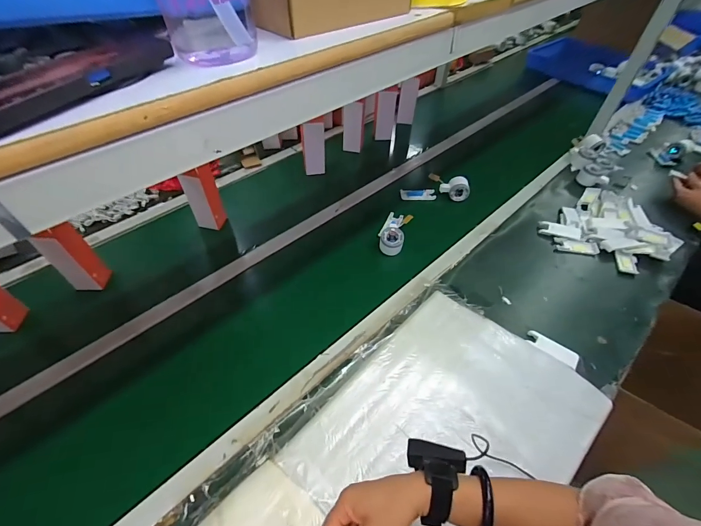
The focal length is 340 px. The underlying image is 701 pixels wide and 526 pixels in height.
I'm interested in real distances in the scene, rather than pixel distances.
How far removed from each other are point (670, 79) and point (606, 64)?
0.909 ft

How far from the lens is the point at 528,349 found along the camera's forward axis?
2.288ft

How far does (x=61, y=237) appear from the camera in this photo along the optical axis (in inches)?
26.32

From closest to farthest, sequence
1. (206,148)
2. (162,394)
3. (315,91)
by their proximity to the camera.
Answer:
(206,148) → (315,91) → (162,394)

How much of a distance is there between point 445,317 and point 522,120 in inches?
57.41

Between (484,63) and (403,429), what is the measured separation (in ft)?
6.020

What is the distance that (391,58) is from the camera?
36.7cm

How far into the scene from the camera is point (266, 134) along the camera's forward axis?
313 mm

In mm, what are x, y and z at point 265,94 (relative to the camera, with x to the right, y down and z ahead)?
(-73, -146, 293)

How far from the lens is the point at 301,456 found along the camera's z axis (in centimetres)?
56.9

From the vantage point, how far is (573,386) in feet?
2.135

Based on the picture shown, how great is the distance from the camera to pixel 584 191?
1028 mm

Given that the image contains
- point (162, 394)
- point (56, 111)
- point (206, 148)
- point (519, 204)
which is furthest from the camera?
point (519, 204)

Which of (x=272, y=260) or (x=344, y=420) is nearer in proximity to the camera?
(x=344, y=420)

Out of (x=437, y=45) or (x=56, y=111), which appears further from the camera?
(x=437, y=45)

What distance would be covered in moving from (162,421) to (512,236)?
36.93 inches

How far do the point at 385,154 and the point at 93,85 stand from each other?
1145 mm

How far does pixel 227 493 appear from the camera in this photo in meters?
0.525

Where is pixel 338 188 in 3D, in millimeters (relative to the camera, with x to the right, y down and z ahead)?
(-42, -264, 1208)

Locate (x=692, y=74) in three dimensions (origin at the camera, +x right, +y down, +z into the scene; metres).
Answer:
(1.543, -0.852, 1.568)

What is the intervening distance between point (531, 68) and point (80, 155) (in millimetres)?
2096

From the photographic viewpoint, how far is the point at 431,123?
4.907ft

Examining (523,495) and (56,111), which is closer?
(56,111)
